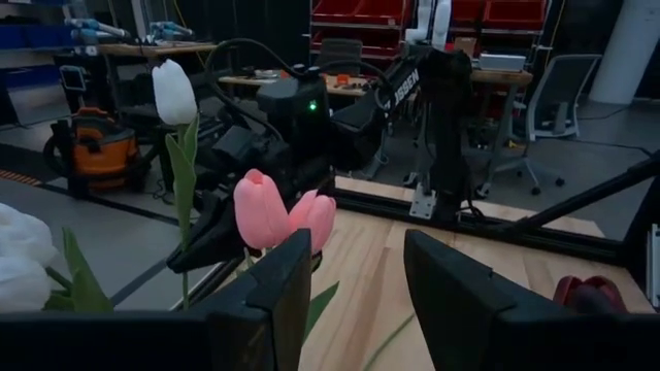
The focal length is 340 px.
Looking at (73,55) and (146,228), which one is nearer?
(146,228)

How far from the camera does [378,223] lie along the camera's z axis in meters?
0.789

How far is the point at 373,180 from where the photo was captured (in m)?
2.863

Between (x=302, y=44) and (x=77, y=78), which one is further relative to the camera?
(x=302, y=44)

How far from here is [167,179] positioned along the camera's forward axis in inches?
99.98

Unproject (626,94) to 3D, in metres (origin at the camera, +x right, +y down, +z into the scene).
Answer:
(3.777, -1.207, 4.235)

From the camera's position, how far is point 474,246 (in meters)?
0.712

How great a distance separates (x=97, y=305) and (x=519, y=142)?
342.1 centimetres

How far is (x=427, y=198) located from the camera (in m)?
0.848

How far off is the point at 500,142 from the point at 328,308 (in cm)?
282.8

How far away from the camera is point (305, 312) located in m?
0.091

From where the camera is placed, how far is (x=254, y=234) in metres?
0.207

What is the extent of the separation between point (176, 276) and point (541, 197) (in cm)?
276.2

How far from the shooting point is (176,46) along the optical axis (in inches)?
128.13

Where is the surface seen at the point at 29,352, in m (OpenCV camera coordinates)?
(-0.033, 0.018, 0.036)

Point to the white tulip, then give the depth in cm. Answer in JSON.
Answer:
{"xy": [173, 94], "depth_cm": 25.3}

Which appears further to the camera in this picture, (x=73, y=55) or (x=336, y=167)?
(x=73, y=55)

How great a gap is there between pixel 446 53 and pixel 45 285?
0.528 m
